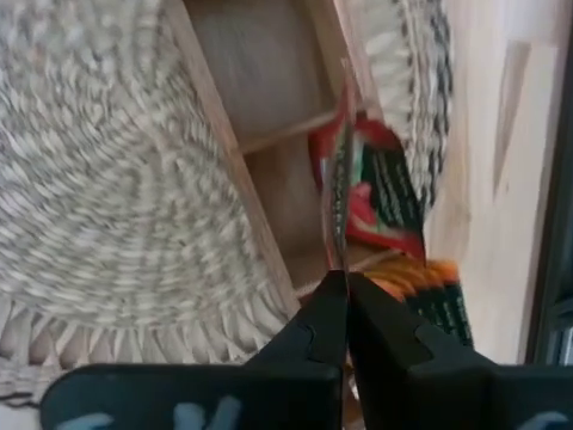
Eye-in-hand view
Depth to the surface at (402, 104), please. That's 23.7 centimetres.
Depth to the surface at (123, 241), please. That's 22.5 centimetres.
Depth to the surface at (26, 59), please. That's 19.9 centimetres.
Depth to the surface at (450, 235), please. That's 26.9 centimetres.
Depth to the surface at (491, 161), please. That's 26.2 centimetres.
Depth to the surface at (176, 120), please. That's 21.6 centimetres.
